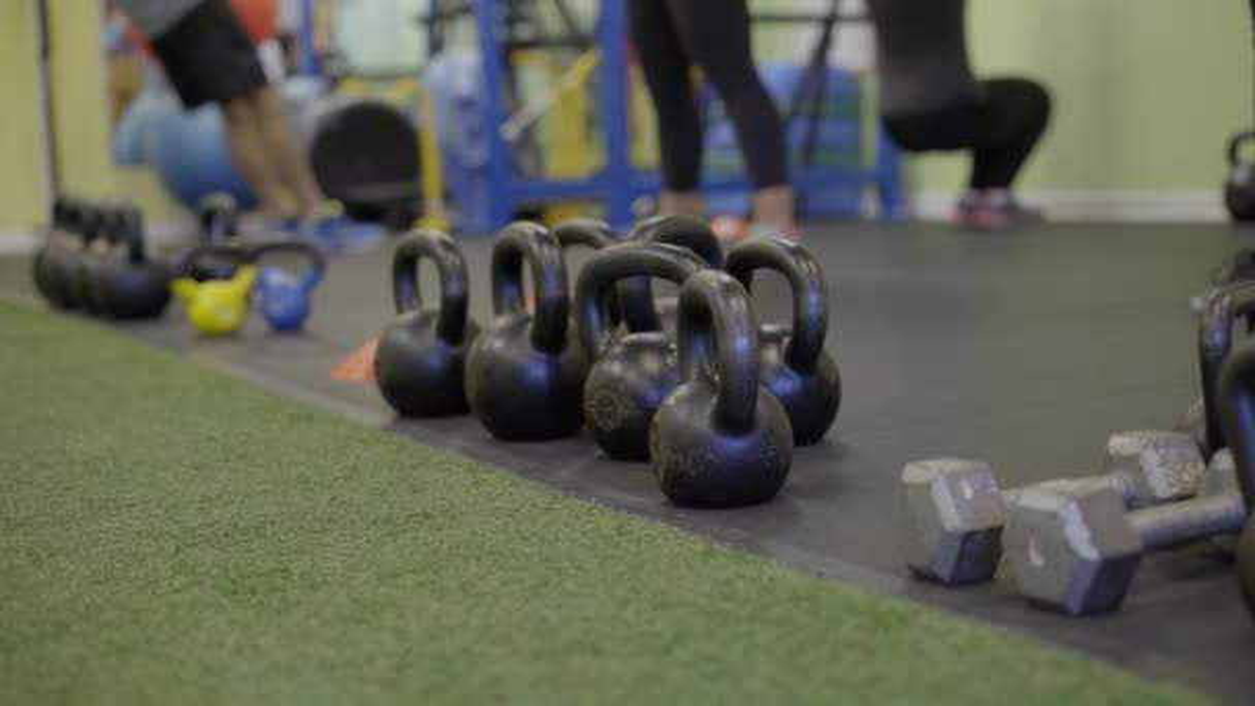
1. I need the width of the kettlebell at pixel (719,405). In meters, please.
~0.13 m.
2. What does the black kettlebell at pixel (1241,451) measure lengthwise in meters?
~0.25 m.
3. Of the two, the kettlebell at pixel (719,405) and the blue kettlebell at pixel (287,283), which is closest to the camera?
The kettlebell.
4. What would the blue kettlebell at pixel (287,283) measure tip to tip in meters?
~0.17 m.
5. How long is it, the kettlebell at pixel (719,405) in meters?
~0.26 m.
